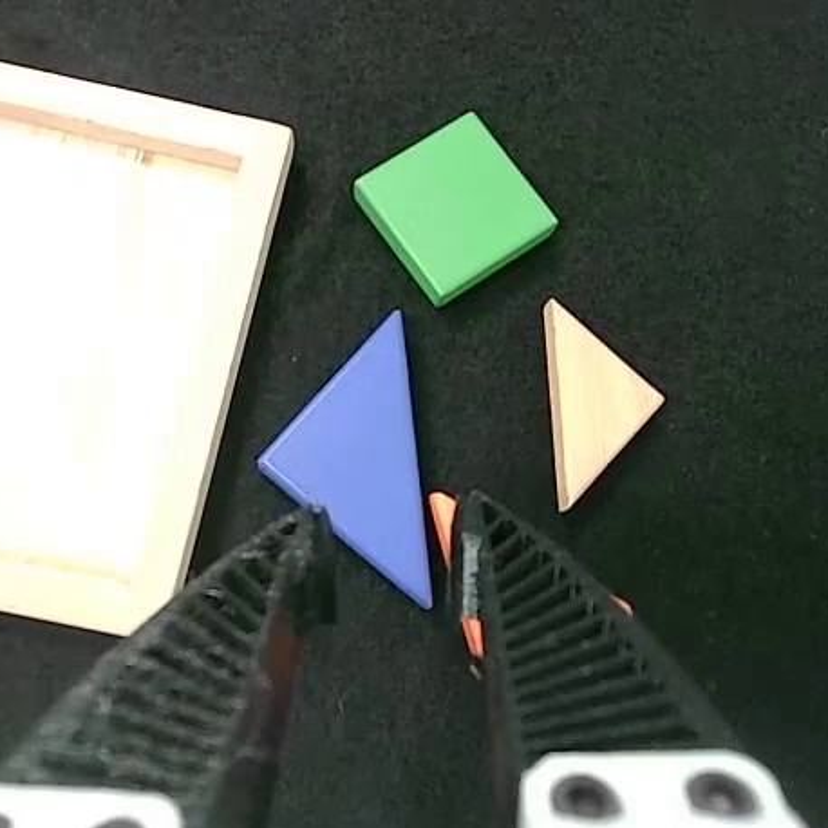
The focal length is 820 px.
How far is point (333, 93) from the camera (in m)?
0.207
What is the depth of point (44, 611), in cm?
16.8
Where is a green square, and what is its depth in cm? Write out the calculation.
Position in the image: (456, 205)
Edge pixels: (409, 146), (499, 268)
Apparent span = √((499 - 409)² + (268 - 146)²) = 152 px
Physical span ≈ 3.7 cm
Distance from the camera = focal length × physical span / apparent span = 820 × 3.7 / 152 = 20.0 cm
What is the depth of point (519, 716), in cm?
9.2
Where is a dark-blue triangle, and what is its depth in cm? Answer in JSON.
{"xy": [360, 452], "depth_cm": 17.7}
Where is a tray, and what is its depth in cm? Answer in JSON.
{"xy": [234, 346], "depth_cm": 18.5}
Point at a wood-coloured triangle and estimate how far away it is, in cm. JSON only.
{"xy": [590, 404], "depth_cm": 18.6}
